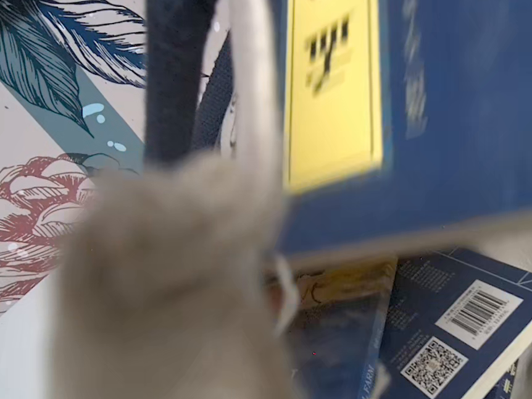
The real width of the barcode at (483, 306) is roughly 3 cm.
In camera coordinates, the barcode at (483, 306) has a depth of 22 cm.
